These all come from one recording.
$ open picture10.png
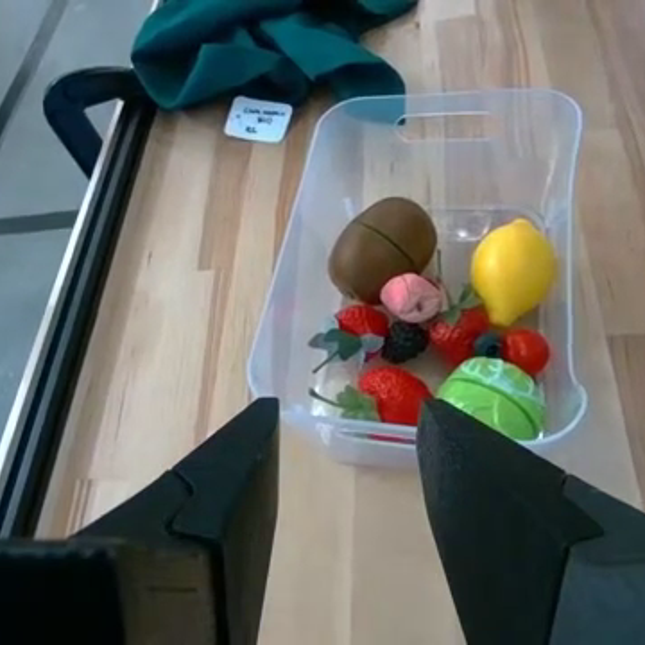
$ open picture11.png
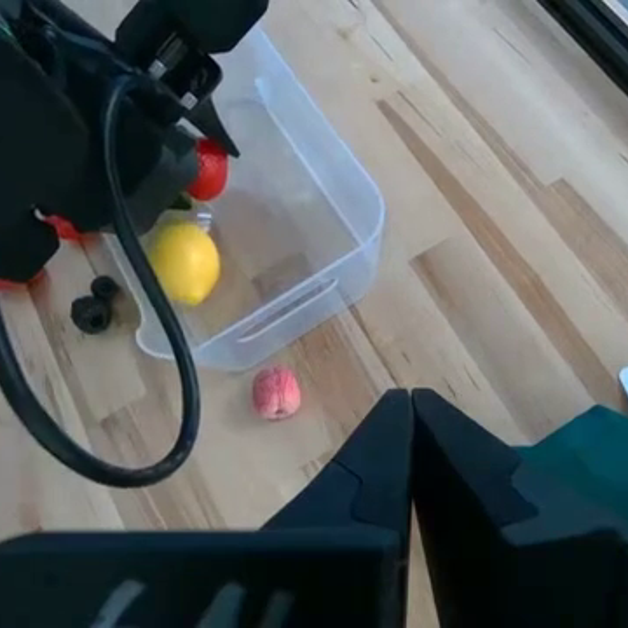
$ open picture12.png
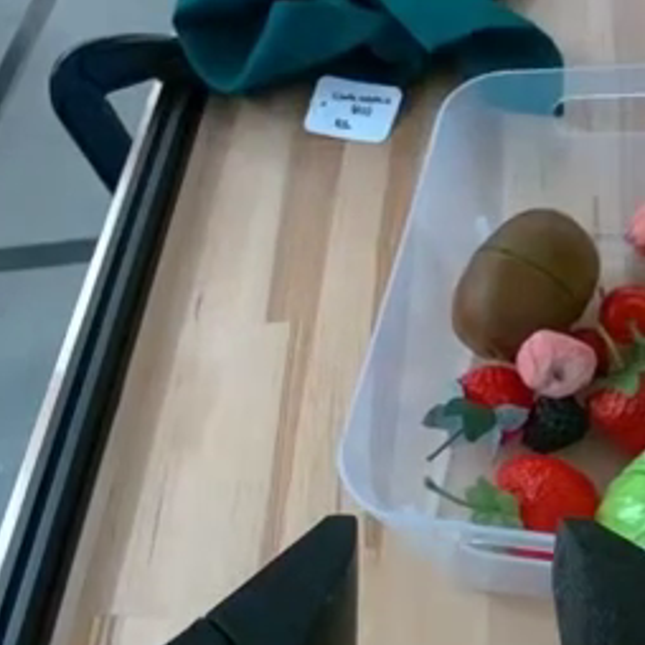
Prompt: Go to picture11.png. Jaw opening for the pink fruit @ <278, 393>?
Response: 0.028 metres

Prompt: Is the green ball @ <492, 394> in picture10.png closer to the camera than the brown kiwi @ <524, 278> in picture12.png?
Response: yep

